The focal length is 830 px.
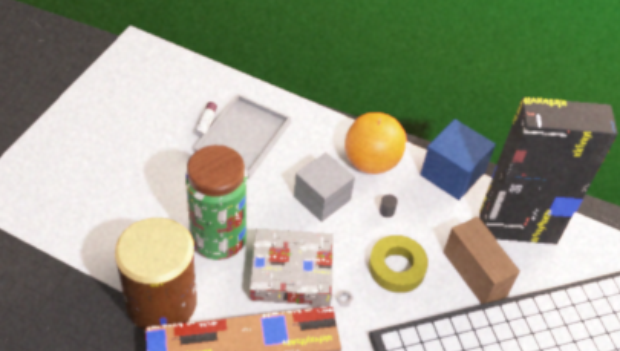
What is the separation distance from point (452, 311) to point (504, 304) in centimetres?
5.7

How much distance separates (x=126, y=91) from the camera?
105.0cm

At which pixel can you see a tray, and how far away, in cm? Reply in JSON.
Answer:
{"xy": [247, 131], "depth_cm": 101.9}

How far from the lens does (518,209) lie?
2.948 ft

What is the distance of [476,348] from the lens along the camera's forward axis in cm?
85.0

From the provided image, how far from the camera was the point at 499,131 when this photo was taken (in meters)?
1.484

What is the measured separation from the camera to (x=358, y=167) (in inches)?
38.15

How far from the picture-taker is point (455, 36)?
1362mm

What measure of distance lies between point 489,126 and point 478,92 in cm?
8.0

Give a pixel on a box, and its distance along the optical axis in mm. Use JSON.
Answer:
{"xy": [242, 347], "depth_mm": 809}

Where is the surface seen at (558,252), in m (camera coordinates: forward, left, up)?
(0.944, -0.278, -0.085)

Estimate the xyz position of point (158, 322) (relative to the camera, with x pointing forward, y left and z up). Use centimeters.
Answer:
(82.8, 15.1, -14.6)

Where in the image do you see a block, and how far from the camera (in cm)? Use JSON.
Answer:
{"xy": [481, 261], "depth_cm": 86.9}

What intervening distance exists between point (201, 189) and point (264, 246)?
119mm

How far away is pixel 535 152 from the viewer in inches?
32.38

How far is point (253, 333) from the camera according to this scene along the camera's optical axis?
0.819 m
